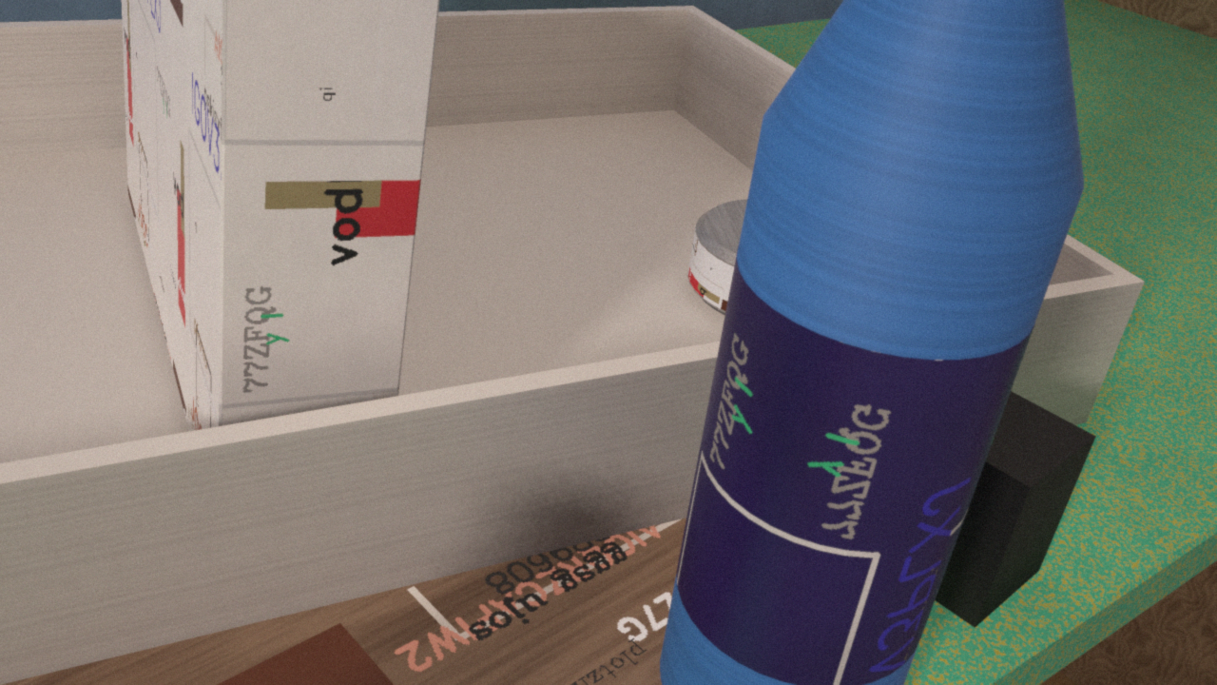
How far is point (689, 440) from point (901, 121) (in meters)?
0.193

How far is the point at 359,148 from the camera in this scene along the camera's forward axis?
327mm

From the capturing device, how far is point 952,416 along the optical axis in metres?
0.264

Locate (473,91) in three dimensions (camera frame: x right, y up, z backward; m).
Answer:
(-0.088, 0.163, -0.726)

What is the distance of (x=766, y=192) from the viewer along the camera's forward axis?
26.1 centimetres

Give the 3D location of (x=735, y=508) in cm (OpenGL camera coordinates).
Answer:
(3.4, -4.4, -29.6)

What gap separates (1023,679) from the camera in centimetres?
39.7

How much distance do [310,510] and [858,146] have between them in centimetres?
20.5

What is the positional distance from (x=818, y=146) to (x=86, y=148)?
530 mm

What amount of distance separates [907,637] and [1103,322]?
23.0 centimetres

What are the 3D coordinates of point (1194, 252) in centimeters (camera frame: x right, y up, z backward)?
(36.5, 5.6, -69.5)

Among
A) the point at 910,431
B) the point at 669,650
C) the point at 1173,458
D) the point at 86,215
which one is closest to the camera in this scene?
the point at 910,431

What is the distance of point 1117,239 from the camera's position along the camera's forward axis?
0.699 meters

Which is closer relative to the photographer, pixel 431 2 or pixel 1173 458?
pixel 431 2

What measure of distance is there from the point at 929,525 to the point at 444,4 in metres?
0.703

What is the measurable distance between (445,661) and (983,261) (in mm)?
213

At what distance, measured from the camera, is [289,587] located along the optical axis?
359 mm

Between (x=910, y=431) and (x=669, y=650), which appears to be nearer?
(x=910, y=431)

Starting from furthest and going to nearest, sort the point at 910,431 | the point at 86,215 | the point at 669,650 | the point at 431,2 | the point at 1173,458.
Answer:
the point at 86,215 → the point at 1173,458 → the point at 669,650 → the point at 431,2 → the point at 910,431

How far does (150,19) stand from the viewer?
437 mm

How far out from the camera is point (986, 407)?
27.0 cm

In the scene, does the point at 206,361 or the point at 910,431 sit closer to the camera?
the point at 910,431

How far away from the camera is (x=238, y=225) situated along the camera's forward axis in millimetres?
323
